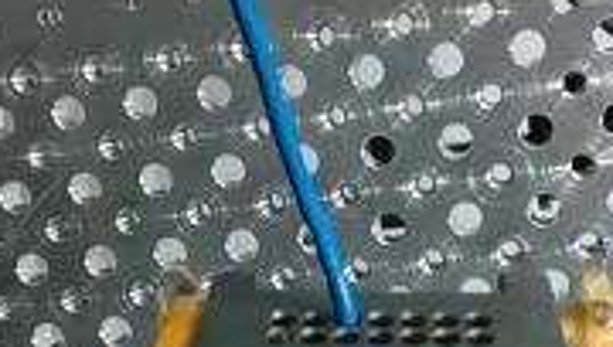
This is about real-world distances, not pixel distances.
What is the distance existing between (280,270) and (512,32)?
8.6 cm

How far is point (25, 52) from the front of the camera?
27.7 cm

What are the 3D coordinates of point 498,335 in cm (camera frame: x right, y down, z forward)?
(2.2, 1.8, 11.2)

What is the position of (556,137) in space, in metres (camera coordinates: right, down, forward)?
(0.062, -0.009, 0.252)

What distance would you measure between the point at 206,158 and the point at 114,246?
0.036 meters

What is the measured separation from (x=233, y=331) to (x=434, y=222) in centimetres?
15.0

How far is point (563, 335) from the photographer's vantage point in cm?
11.2

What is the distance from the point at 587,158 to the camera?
0.834 ft

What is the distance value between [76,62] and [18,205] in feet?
0.141

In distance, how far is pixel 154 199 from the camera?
0.276m

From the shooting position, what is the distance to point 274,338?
11.5cm

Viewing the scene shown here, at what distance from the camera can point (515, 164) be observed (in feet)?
0.836

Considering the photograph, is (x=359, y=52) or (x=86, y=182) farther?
(x=86, y=182)

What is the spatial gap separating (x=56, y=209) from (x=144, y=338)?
0.042m

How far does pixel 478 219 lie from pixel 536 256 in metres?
0.018

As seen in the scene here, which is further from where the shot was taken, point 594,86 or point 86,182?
point 86,182

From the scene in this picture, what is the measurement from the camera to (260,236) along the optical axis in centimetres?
27.2

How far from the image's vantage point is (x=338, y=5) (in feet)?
0.848

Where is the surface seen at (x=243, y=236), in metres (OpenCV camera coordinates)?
(-0.017, 0.017, 0.272)

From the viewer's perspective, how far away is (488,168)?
0.256 metres
